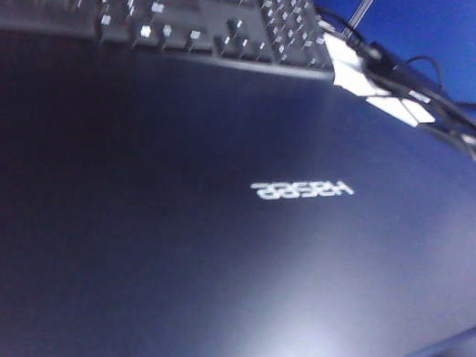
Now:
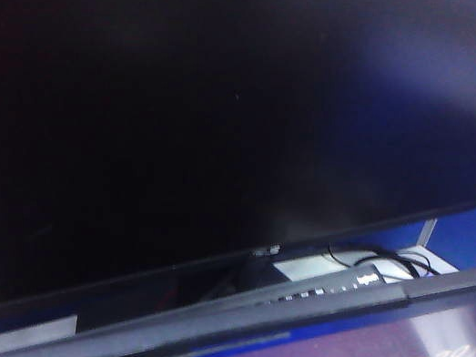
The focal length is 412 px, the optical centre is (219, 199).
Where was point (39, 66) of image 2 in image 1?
out of view
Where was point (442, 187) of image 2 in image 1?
out of view
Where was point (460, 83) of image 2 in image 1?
out of view
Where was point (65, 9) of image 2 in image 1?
out of view
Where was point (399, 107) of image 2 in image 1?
out of view
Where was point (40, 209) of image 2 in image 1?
out of view
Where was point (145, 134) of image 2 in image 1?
out of view
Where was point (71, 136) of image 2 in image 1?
out of view
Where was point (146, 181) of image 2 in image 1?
out of view
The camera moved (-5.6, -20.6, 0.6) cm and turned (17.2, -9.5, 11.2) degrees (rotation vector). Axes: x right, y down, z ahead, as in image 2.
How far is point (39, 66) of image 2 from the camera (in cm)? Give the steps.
Match in image 1: out of view, so can't triangulate
Depth ≈ 19.0 cm
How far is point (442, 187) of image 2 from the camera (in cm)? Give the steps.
Match in image 1: out of view, so can't triangulate
Depth ≈ 42.1 cm
